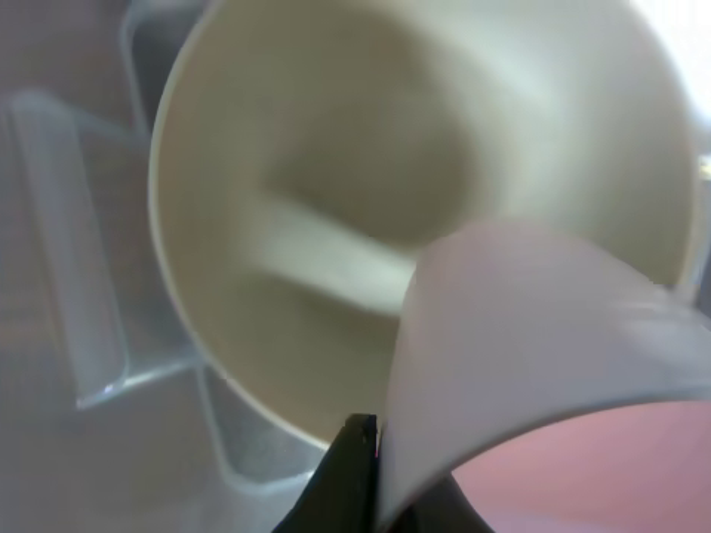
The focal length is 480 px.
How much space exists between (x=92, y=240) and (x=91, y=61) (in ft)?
0.282

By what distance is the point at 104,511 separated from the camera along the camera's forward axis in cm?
23.3

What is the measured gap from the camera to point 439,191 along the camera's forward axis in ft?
0.672

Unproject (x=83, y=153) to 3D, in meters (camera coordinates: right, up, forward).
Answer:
(-0.129, 0.054, 0.233)

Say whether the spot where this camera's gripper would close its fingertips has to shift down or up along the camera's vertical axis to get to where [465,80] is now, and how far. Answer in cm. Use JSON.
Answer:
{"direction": "up", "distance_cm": 10.8}

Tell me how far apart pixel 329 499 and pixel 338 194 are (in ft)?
0.500

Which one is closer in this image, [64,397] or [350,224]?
[350,224]

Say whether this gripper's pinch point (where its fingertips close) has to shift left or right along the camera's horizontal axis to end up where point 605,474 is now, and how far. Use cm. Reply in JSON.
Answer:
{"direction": "right", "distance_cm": 5.9}

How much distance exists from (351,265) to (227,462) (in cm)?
12.0

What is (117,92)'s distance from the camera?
234 mm

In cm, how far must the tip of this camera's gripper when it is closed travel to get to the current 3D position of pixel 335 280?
10.3

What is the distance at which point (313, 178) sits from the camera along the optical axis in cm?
19.8

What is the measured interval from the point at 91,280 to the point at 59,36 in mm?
117

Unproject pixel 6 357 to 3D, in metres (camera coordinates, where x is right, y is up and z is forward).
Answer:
(-0.165, -0.043, 0.232)

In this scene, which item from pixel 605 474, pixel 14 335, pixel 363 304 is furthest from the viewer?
pixel 14 335

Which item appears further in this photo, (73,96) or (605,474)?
(73,96)

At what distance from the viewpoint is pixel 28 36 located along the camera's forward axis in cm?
23.2

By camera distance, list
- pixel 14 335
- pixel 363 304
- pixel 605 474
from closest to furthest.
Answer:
1. pixel 605 474
2. pixel 363 304
3. pixel 14 335

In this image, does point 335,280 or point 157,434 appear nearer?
point 335,280

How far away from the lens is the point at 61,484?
0.233m

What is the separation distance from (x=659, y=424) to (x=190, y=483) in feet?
0.682

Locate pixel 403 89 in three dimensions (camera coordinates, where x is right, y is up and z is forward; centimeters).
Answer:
(2.0, 7.2, 19.4)

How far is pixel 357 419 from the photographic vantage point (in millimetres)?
87

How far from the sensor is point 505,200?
0.197m

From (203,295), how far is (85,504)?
0.153 meters

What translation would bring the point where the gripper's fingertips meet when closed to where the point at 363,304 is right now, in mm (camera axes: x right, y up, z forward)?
(1, 19, 97)

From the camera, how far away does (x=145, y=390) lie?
234mm
